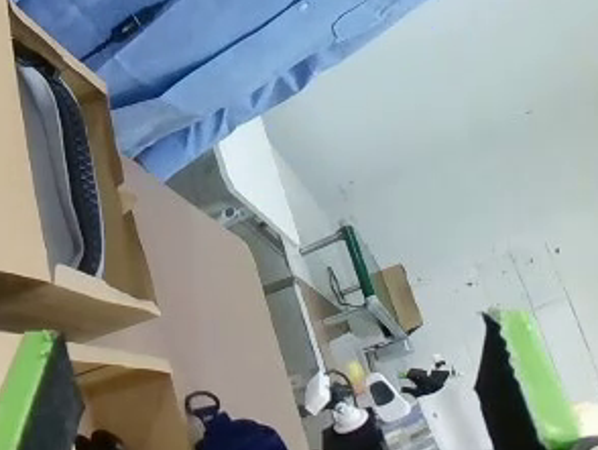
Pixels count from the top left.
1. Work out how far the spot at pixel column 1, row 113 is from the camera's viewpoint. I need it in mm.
479 mm
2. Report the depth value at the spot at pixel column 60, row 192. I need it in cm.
57.1 cm
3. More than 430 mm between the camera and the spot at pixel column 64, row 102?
yes
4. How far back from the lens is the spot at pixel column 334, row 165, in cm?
427.1 cm
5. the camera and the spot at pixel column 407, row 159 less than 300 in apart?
yes
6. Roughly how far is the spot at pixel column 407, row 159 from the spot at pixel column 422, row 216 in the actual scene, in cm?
38.2 cm
